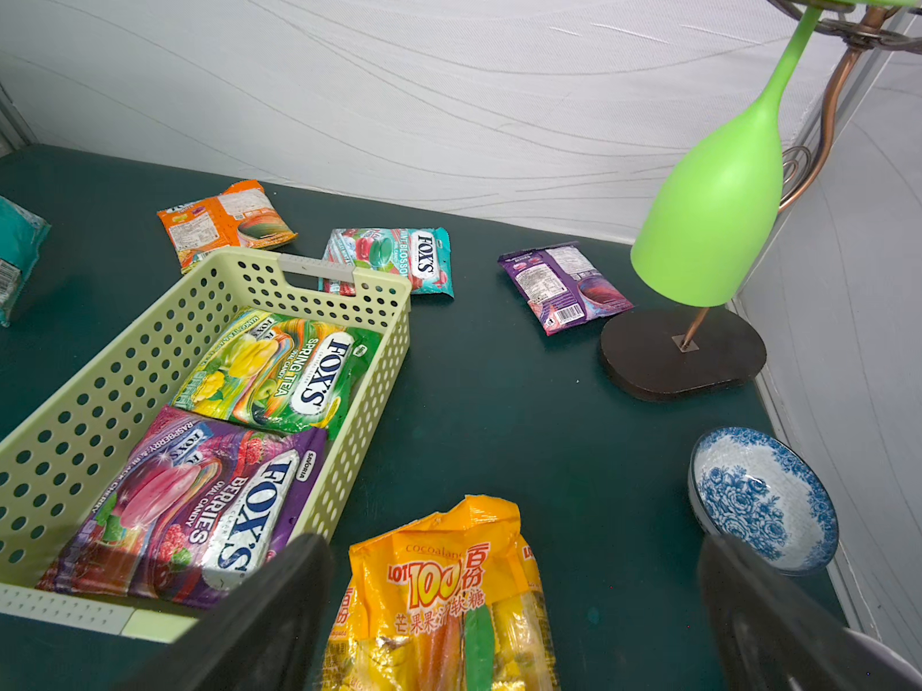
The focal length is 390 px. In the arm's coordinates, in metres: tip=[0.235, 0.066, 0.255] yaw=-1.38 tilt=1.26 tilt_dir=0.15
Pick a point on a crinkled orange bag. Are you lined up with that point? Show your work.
Crinkled orange bag: at (441, 622)
Spot straight below the gripper: (470, 677)
Offset right in the picture ~ -0.021 m
Offset up in the picture ~ 0.024 m
Picture right, in the arm's axes = (cos(yaw), sin(yaw)) = (cos(-1.38), sin(-1.38)) = (0.190, -0.982)
Picture up, in the arm's axes = (-sin(yaw), cos(yaw)) = (0.982, 0.190)
Move = offset right * picture right + offset up * picture up = -0.021 * (0.190, -0.982) + 0.024 * (0.982, 0.190) = (0.020, 0.025) m
Target = tip + move = (0.235, 0.066) + (0.020, 0.025) = (0.255, 0.091) m
Length of the move = sqrt(0.020**2 + 0.025**2) = 0.032 m
Lined up (within 0.02 m)? 0.032 >= 0.02, so no
